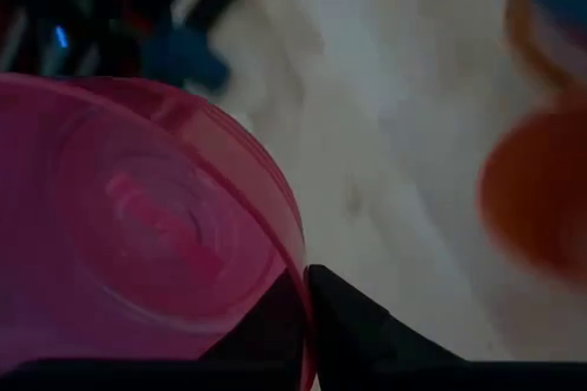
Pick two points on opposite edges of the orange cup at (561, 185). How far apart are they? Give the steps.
Real span: about 10.6 cm
Endpoints: (561, 96), (561, 276)
Apparent span = 276 - 96 = 180 px
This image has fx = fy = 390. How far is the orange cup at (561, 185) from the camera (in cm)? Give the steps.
Depth = focal length * real span / apparent span = 390 * 10.6 / 180 = 23.0 cm
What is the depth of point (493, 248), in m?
0.241
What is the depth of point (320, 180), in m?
0.345
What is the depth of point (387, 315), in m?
0.074
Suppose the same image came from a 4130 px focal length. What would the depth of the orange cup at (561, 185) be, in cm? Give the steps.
Depth = focal length * real span / apparent span = 4130 * 10.6 / 180 = 243.2 cm
